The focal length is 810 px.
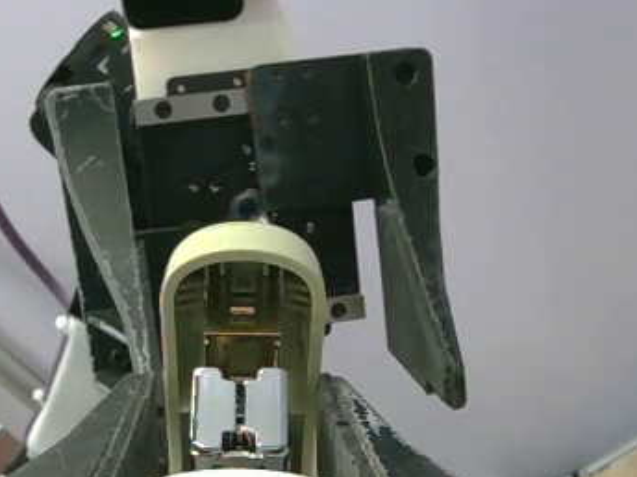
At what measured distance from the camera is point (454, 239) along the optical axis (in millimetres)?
786

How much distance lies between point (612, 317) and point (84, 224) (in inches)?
26.37

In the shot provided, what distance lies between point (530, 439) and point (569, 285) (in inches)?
7.29

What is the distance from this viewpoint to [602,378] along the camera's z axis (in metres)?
0.835

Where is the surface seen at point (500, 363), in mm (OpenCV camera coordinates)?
(185, 129, 837)

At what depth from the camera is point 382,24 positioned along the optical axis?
711 mm

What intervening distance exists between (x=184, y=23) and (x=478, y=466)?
0.724m

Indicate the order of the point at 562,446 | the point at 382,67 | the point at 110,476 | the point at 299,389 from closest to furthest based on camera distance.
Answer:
the point at 110,476 → the point at 299,389 → the point at 382,67 → the point at 562,446

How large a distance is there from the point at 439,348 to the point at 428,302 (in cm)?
1.5

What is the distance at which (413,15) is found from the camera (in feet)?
2.318

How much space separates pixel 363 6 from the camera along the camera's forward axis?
0.706 metres

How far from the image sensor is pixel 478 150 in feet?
2.460

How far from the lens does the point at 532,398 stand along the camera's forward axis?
2.791ft

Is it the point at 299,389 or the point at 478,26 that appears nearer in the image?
the point at 299,389

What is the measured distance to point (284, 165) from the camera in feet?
0.921

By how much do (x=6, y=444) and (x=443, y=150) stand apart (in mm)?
906

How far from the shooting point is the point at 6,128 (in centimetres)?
76.4

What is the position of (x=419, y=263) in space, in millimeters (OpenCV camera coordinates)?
(29, 8, 242)

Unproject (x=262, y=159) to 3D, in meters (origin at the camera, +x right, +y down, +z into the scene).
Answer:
(-0.020, -0.027, 0.279)

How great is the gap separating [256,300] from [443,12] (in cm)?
60.4

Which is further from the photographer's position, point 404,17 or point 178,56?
point 404,17

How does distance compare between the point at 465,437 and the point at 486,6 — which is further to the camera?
the point at 465,437

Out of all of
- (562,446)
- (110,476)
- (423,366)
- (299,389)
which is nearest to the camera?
(110,476)
